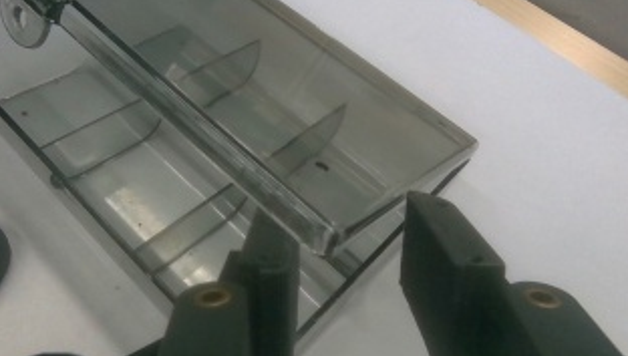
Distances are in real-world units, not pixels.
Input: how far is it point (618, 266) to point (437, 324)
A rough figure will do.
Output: 19 cm
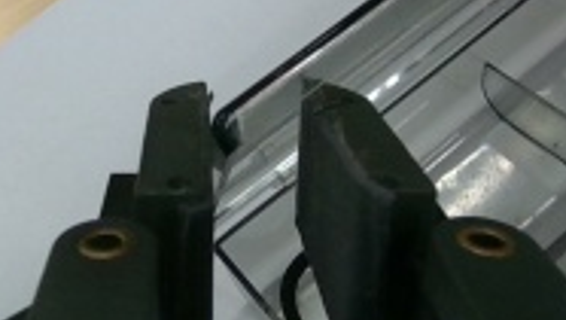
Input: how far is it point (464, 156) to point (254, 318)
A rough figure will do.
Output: 10 cm
